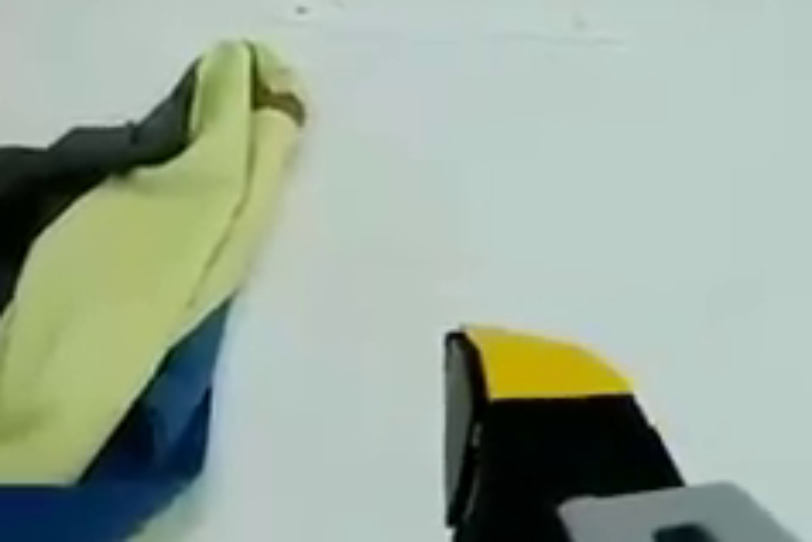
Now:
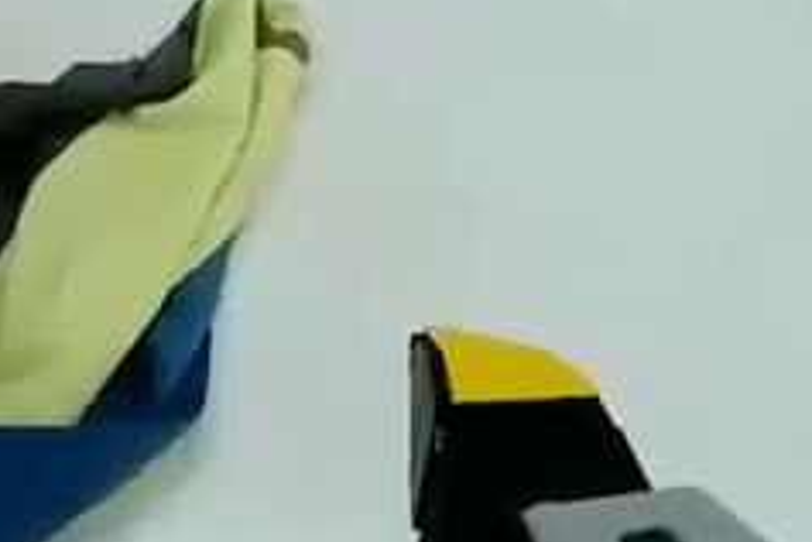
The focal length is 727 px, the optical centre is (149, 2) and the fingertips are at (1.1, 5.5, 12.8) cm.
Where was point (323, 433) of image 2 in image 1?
[323, 488]
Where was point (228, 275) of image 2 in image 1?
[225, 336]
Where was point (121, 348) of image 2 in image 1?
[120, 408]
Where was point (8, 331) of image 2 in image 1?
[7, 393]
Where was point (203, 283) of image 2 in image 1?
[201, 343]
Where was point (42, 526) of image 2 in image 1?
out of view
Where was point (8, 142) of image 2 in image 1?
[6, 207]
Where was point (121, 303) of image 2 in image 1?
[119, 364]
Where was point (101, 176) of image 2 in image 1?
[98, 240]
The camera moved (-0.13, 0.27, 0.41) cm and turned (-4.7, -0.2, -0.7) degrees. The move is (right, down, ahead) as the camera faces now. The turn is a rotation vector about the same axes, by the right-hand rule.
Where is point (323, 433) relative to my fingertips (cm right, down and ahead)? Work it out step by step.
Same point in image 1: (323, 488)
Lens distortion: too large to triangulate
Estimated depth ≈ 20.0 cm
Right of the camera ≈ 5.6 cm
Down from the camera ≈ 13.9 cm
Offset = (right, down, depth) - fingertips = (5.6, 13.9, 20.0) - (1.1, 5.5, 12.8) = (4.5, 8.4, 7.2) cm
Between the fingers? no
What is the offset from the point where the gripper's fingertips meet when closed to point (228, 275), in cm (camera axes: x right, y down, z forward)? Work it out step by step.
Same point in image 1: (225, 336)
Lens distortion: too large to triangulate
Estimated depth ≈ 27.4 cm
Right of the camera ≈ 3.1 cm
Down from the camera ≈ 10.9 cm
Offset = (right, down, depth) - fingertips = (3.1, 10.9, 27.4) - (1.1, 5.5, 12.8) = (2.0, 5.4, 14.6) cm
Between the fingers? no
